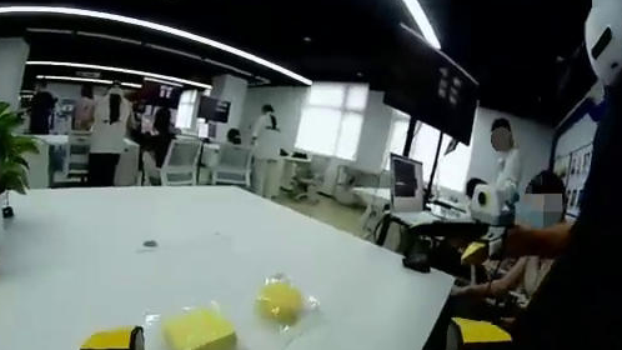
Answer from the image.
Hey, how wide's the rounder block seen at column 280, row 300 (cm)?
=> 7.8
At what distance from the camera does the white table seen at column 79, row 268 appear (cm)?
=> 39.1
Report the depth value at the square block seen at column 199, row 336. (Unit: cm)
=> 29.6
